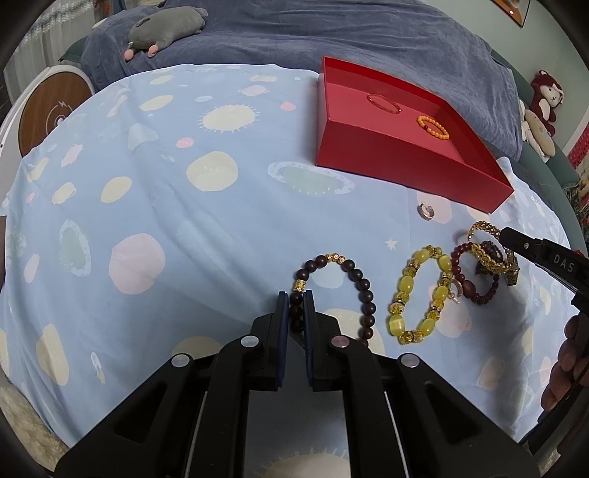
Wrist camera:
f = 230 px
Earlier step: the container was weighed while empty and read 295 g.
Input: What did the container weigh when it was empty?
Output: 295 g
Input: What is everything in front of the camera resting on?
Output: It is all resting on a light blue cloth with cream and pale pink spots.
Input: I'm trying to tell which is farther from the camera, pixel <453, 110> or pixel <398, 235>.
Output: The farther one is pixel <453, 110>.
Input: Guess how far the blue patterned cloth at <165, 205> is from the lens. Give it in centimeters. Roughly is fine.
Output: It's about 15 cm away.
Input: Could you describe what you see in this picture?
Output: A black gripper is reaching towards a dark beaded bracelet on a spotted blue cloth, with more bracelets and a small ring lying to the right. Behind them is an open red box with two bracelets inside. In the background there is a sofa with a grey-blue cover and some soft toys.
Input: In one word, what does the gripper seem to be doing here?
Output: Tidying
